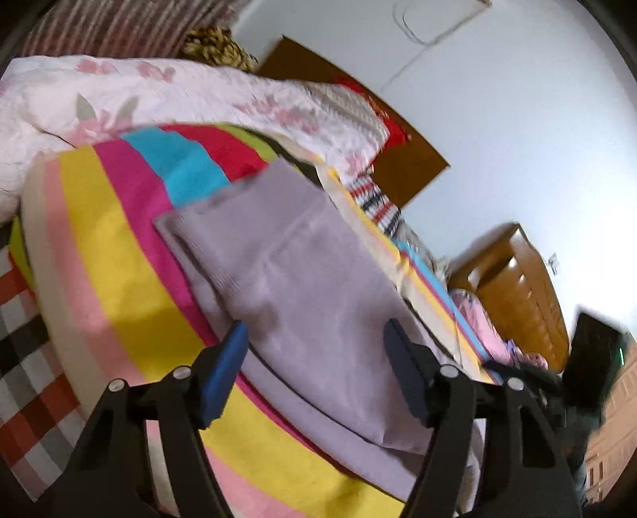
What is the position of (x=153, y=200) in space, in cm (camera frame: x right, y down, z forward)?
(-11.8, -4.5, 14.6)

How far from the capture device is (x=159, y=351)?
4.04 inches

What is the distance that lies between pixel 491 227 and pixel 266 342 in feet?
5.826

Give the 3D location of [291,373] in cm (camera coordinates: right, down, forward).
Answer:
(-1.4, 6.2, 12.8)

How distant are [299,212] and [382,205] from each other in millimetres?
1233

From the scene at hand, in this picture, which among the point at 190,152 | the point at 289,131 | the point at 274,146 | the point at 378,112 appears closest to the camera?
the point at 190,152

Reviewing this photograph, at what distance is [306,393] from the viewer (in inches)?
5.04

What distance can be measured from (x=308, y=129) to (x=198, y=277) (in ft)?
3.316

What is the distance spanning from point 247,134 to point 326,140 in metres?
0.763

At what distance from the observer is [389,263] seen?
349 mm

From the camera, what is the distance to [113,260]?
0.106 meters

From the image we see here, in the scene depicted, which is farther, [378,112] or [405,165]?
[405,165]

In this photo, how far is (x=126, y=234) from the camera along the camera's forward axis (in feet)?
0.394

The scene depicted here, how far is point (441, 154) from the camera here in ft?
4.319

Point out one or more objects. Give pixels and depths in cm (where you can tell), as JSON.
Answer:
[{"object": "pink floral quilt", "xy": [159, 96], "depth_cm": 30.2}, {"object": "wooden cabinet", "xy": [518, 295], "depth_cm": 132.5}, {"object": "lilac pants", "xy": [303, 279], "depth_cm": 17.0}, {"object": "striped multicolour blanket", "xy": [112, 247], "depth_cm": 10.8}, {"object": "checked sheet", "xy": [24, 359]}, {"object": "wooden headboard", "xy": [410, 167], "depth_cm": 140.2}]

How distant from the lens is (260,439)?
0.106 metres

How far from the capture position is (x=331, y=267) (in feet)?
0.623

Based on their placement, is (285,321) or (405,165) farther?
(405,165)
